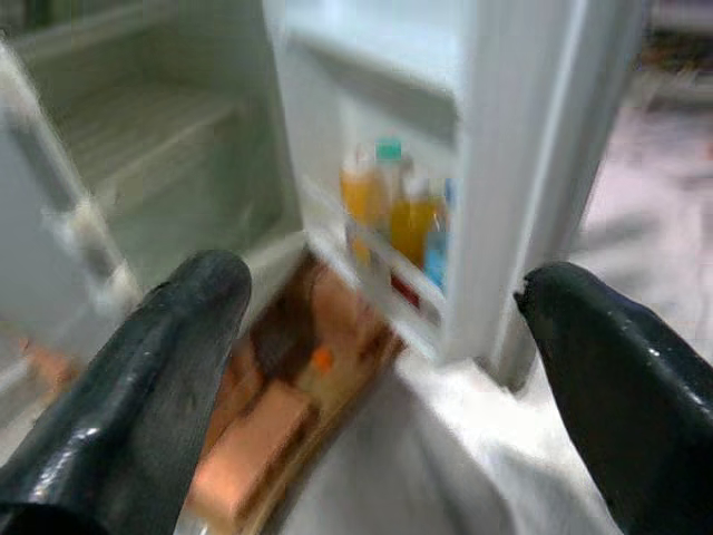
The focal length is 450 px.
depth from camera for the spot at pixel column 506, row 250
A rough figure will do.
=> 0.43 m
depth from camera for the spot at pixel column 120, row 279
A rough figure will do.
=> 0.47 m
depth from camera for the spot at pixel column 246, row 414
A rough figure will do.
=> 0.79 m
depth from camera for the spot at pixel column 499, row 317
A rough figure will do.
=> 0.48 m
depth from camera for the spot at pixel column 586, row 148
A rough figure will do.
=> 0.37 m
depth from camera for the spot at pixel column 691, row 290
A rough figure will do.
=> 1.09 m
